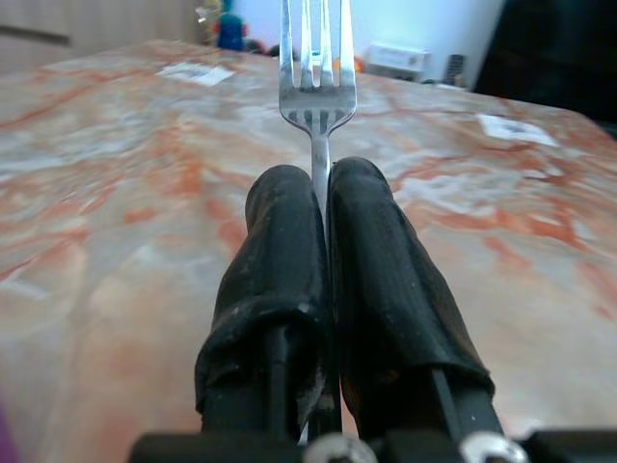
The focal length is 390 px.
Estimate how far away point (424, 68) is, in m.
1.22
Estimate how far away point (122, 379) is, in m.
0.19
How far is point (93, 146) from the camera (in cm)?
38.6
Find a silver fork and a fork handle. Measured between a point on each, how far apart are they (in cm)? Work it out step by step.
Silver fork: pixel (320, 108), depth ~ 11.9 cm
Fork handle: pixel (320, 145), depth ~ 11.3 cm
Gap across the image ~ 1.3 cm
Depth gap = 11.9 - 11.3 = 0.6 cm
Total distance = sqrt(gap across the image**2 + depth gap**2) = sqrt(1.3**2 + 0.6**2) = 1.4 cm
